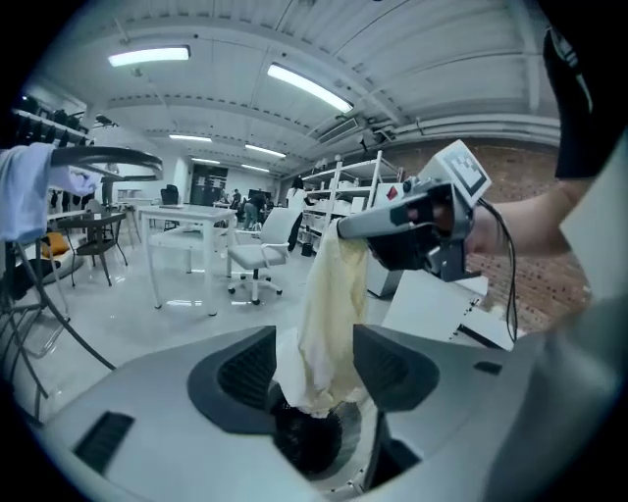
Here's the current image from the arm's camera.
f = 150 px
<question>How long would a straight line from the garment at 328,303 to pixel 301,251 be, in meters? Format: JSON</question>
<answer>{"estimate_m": 3.41}</answer>
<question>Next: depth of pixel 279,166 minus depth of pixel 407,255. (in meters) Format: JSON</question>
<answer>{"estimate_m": 4.69}</answer>
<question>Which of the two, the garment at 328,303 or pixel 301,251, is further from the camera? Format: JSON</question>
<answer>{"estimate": "pixel 301,251"}</answer>
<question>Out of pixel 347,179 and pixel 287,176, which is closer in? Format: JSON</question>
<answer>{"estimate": "pixel 347,179"}</answer>
